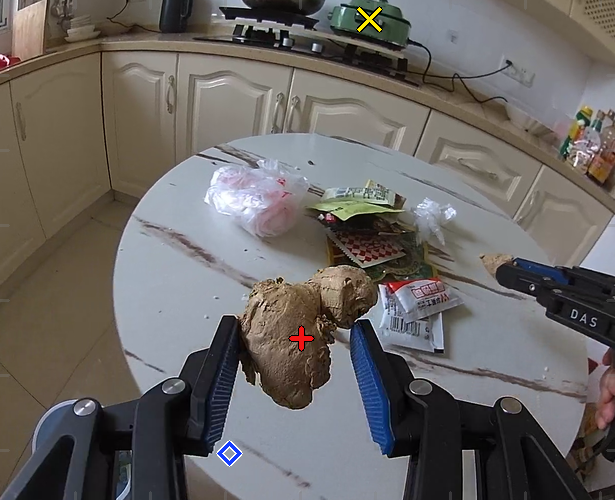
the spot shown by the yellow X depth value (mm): 708
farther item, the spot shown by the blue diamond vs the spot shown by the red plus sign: spot shown by the blue diamond
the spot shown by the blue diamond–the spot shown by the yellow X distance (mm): 961
